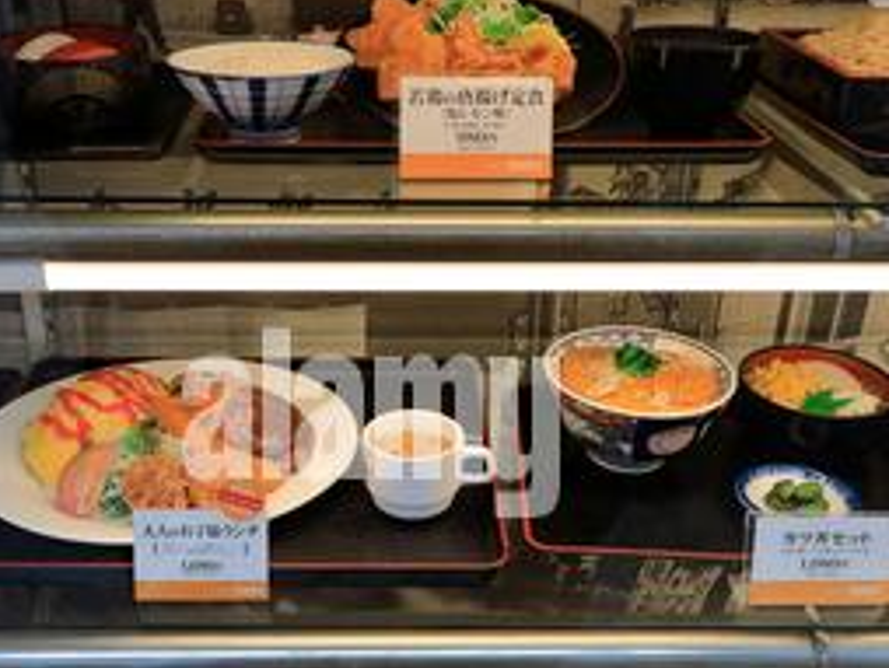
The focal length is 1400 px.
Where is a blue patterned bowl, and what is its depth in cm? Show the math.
Position in the image: (260, 82)
Endpoints: (176, 75), (337, 82)
Span in the image = sqrt((337 - 176)^2 + (82 - 75)^2) = 161 px
Actual span ≈ 10.7 cm
Distance = focal length * actual span / span in the image = 1400 * 10.7 / 161 = 93.0 cm
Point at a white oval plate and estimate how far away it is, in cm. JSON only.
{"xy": [50, 522], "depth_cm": 102.7}
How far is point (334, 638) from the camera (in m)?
0.99
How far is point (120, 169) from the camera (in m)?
0.94
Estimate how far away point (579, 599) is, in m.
1.01
